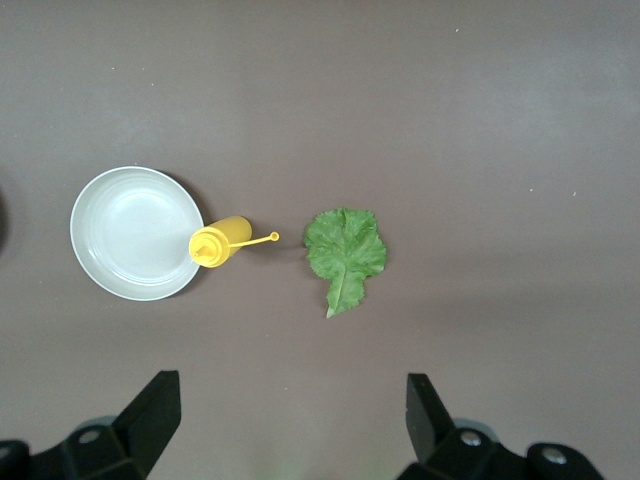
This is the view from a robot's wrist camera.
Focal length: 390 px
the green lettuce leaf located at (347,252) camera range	57.1cm
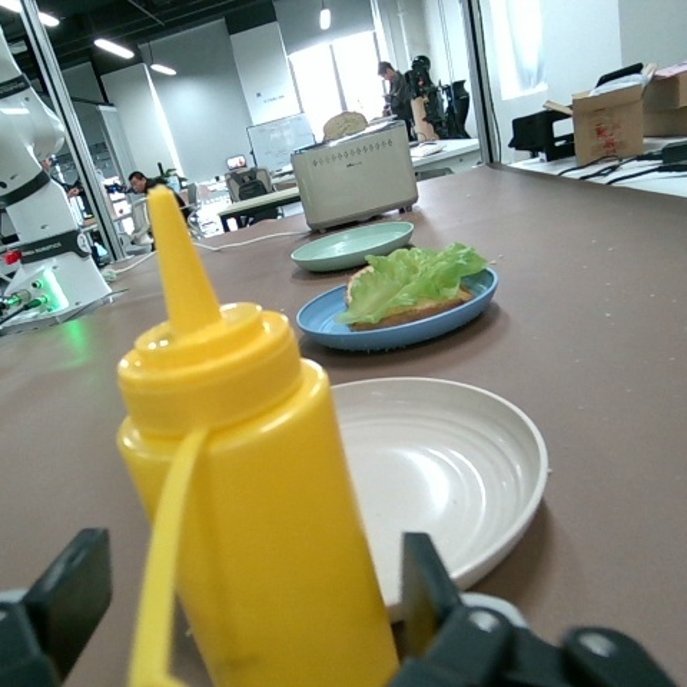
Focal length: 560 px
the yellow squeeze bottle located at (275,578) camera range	10.8cm
